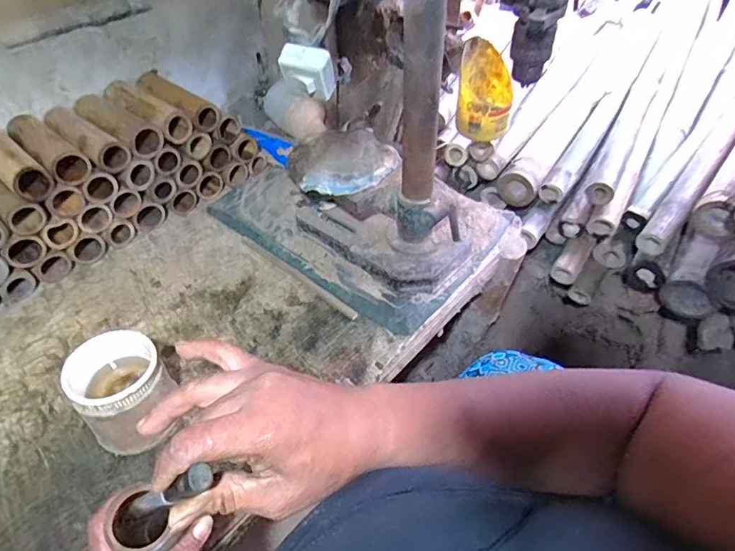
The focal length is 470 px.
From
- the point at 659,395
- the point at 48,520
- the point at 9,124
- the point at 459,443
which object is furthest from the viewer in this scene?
the point at 9,124

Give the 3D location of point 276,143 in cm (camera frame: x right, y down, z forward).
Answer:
(-19.4, -28.1, 99.0)

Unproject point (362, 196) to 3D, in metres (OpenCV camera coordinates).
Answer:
(-0.008, -0.116, 0.689)

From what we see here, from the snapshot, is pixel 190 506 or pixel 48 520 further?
pixel 48 520

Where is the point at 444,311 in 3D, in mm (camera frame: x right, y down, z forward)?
(117, 55, 719)

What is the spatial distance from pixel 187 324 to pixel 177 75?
1.731ft

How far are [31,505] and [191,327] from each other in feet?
0.908

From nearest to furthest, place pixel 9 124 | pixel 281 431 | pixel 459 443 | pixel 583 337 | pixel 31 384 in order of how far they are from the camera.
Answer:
pixel 281 431
pixel 459 443
pixel 31 384
pixel 9 124
pixel 583 337

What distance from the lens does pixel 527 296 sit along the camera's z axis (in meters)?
1.103

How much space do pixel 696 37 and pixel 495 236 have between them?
131.8 cm

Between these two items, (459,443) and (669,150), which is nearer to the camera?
(459,443)

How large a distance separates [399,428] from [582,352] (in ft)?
3.188

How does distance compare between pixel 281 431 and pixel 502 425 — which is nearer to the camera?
pixel 281 431

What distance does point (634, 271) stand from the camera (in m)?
0.893

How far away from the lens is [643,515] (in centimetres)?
29.6

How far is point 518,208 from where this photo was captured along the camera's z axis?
97.9cm

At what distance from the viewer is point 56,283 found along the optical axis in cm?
74.8

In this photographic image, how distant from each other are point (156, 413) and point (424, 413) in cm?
17.2

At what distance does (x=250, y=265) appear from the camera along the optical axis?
78.9 cm

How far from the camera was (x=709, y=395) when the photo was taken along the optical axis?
0.334 m

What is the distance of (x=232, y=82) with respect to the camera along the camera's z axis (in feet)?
3.390

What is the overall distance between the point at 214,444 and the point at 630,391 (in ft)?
0.966

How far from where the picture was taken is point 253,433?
0.250 m
